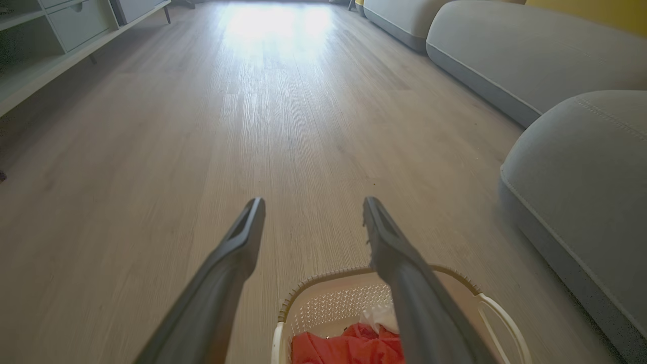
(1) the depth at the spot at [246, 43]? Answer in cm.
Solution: about 172.3 cm
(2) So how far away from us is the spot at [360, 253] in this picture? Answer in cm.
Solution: about 56.8 cm
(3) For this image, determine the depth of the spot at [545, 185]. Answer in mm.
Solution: about 490 mm
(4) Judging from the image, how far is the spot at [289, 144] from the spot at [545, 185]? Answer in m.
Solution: about 0.695 m
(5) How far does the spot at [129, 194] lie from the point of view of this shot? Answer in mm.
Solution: about 675 mm
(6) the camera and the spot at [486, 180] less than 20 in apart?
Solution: nope
